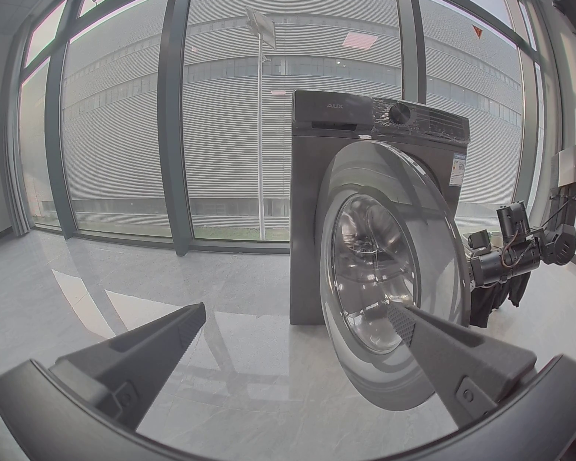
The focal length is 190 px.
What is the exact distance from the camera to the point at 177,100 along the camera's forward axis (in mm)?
925

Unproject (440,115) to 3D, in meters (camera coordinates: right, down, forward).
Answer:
(0.457, -0.332, 0.413)

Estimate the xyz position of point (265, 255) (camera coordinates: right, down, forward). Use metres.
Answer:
(-0.148, 0.166, 1.284)

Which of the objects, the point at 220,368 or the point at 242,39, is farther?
the point at 242,39

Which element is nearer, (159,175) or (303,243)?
(303,243)

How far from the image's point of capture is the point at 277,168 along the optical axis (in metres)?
1.135

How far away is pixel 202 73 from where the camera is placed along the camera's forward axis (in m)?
0.885

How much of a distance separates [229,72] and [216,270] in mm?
1193

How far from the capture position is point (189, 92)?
0.935 metres

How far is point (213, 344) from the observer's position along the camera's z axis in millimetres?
669

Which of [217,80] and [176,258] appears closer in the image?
[217,80]

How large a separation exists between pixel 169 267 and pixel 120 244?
2.217ft

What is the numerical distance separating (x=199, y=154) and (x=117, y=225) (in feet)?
3.364

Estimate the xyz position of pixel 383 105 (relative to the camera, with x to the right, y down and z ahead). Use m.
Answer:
(0.258, -0.330, 0.414)

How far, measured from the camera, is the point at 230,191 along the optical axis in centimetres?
120.2

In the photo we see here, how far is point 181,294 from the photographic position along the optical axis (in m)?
0.906

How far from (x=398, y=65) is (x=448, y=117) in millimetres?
828

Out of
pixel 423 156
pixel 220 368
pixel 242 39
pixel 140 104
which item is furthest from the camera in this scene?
pixel 140 104

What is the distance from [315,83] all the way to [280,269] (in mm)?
1113

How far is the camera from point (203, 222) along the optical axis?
51.15 inches

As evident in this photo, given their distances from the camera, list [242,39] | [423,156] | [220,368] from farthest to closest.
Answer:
[242,39] > [220,368] > [423,156]

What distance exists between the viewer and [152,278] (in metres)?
0.995

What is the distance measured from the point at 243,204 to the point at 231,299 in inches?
23.88
